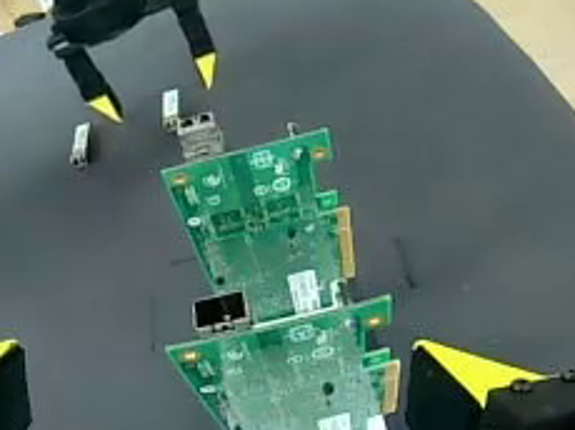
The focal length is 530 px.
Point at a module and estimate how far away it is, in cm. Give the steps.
Position in the image: (273, 238)
Edges: (195, 251), (345, 213)
Size in the image = √((345 - 195)² + (251 - 213)²) = 155 px
Actual size ≈ 6.7 cm
Distance from the camera = focal length · actual size / size in the image = 530 · 6.7 / 155 = 22.9 cm
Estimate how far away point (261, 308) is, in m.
0.26
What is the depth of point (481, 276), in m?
0.29
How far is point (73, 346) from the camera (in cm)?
32.1
